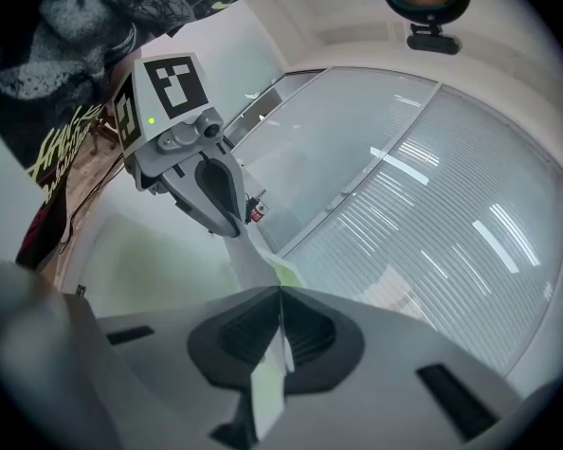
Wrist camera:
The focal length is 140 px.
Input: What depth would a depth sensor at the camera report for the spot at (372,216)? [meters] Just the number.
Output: 0.469
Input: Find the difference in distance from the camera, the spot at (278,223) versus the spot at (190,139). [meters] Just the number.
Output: 0.560
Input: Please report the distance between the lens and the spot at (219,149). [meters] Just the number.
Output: 0.149
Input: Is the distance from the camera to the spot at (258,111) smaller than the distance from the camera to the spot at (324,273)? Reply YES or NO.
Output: NO
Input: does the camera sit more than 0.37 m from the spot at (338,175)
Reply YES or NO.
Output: YES
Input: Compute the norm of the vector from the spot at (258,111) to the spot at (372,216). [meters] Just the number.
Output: 1.873
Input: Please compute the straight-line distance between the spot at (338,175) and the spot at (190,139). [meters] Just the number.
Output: 0.588
